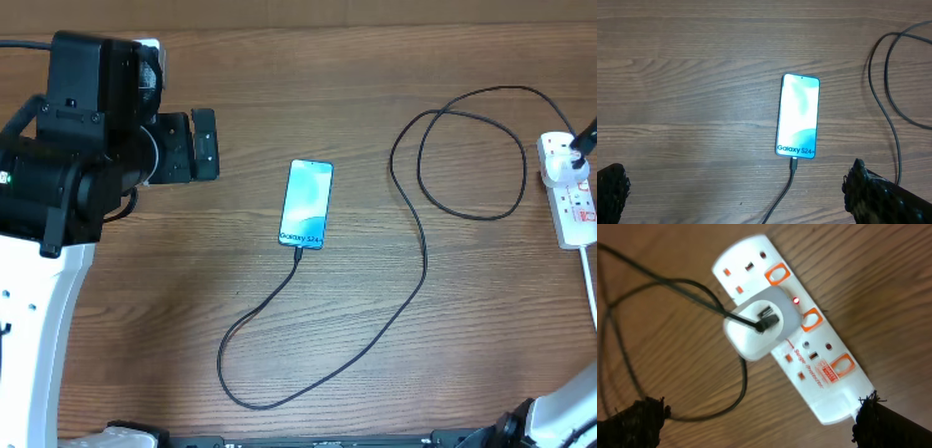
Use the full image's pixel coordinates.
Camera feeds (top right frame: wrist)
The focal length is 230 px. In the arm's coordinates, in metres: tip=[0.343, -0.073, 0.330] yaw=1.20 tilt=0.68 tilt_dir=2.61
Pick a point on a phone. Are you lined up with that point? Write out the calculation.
Phone: at (798, 116)
Going straight down, the gripper lands at: (715, 153)
Offset right in the picture ≈ 0.155 m
Offset up in the picture ≈ 0.070 m
Picture right, in the arm's axes = (cos(yaw), sin(yaw)) = (cos(1.20), sin(1.20)) = (0.362, 0.932)
Picture up, in the arm's axes = (-sin(yaw), cos(yaw)) = (-0.932, 0.362)
Move = offset right * picture right + offset up * picture up = 0.155 * (0.362, 0.932) + 0.070 * (-0.932, 0.362) = (-0.009, 0.170) m
Target = tip + move = (0.343, -0.073) + (-0.009, 0.170) = (0.334, 0.097) m
Distance to move = sqrt((-0.009)^2 + 0.170^2) = 0.170 m
Lined up (within 0.02 m)? 0.170 >= 0.02, so no
